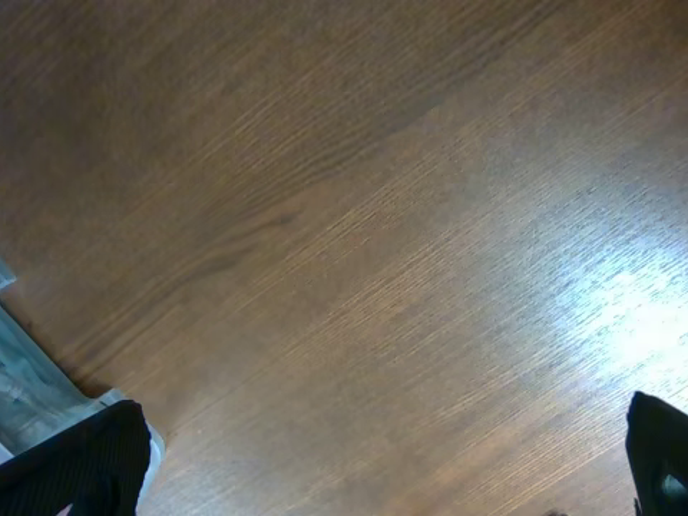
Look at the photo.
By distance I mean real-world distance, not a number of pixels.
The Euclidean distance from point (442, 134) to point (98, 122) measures 229mm.
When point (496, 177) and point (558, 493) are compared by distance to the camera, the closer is point (496, 177).
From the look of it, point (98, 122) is 317mm from the camera.
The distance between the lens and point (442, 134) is 303mm.
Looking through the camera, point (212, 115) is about 311mm away.
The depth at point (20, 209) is 333mm.
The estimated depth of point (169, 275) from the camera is 337mm.
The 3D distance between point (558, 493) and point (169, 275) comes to 341mm.
